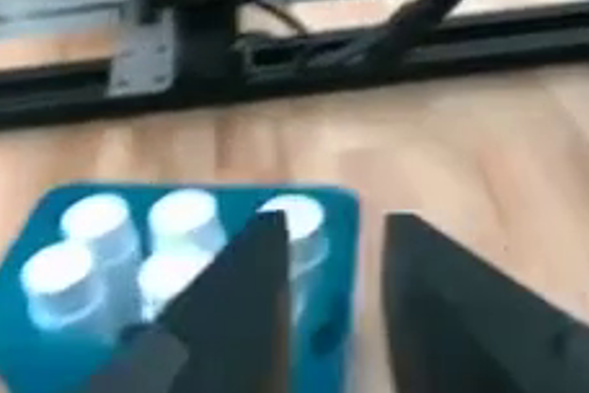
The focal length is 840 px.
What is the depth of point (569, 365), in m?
0.066
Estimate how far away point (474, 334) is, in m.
0.072
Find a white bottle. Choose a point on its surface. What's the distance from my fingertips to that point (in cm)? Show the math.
Where the fingertips would meet: pixel (340, 250), depth ≈ 11.0 cm
White bottle: pixel (63, 288), depth ≈ 40.1 cm
Forward = object depth − fingertip depth = 40.1 − 11.0 = 29.1 cm
Right of the fingertips ≈ -10.6 cm
Down from the fingertips ≈ 6.9 cm
Straight-line distance = √(forward² + right² + down²) = √(29.1² + (-10.6)² + 6.9²) = 31.7 cm
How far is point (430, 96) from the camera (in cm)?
67.9
